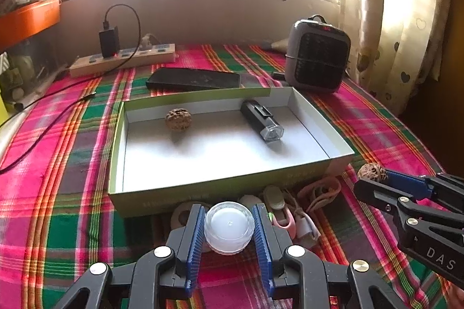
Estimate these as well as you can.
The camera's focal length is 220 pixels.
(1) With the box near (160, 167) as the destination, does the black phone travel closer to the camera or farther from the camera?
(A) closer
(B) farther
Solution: A
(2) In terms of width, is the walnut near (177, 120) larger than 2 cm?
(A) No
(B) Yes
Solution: B
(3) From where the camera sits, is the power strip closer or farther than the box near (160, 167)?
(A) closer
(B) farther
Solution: B
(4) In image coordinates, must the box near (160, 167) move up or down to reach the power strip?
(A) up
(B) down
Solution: A
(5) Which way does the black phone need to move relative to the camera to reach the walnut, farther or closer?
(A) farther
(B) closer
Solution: B
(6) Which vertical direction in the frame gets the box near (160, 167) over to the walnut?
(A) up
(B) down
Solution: A
